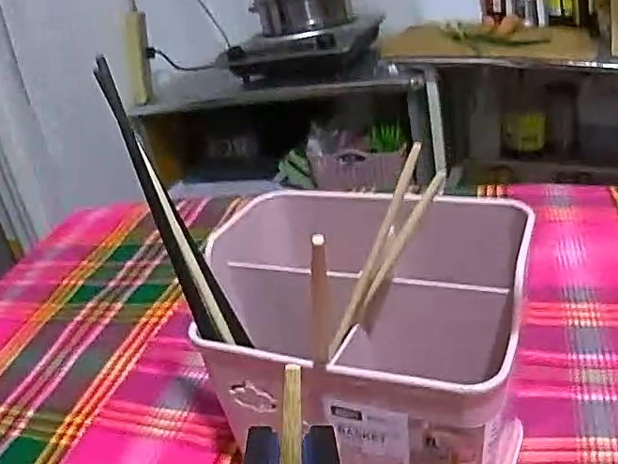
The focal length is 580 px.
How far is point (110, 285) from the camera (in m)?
0.558
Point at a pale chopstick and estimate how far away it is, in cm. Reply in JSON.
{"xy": [363, 282], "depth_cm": 24.1}
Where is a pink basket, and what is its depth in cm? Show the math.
Position in the image: (342, 171)
Endpoints: (311, 171), (401, 170)
Size in the image = √((401 − 311)² + (171 − 170)²) = 90 px
True size ≈ 20.3 cm
Depth = focal length × true size ÷ size in the image = 580 × 20.3 ÷ 90 = 130.8 cm
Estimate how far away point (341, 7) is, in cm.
122.0
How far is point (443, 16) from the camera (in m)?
1.364
